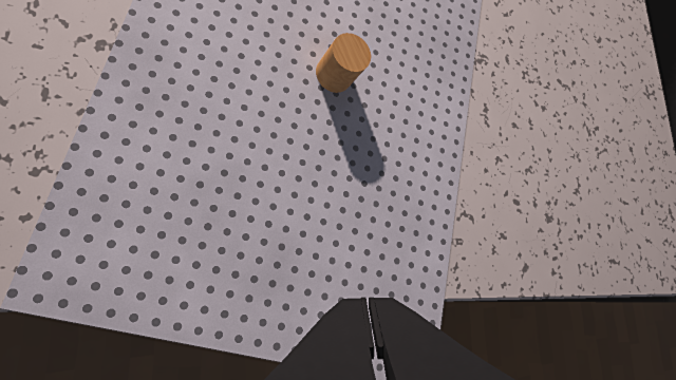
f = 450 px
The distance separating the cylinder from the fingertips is 0.196 m.
